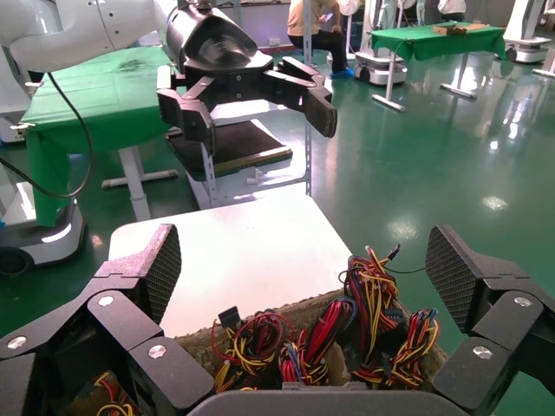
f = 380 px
How far away does point (221,22) sit from the point where this was shot? Answer in a sentence. The camera depth at point (221,22) is 0.33 m.
Any bundles in view? Write 1 for yes and 0 for no. 1
What's the depth of point (62,283) in this frame? Answer in a sentence. Along the camera's viewing axis, point (62,283) is 1.57 m out.
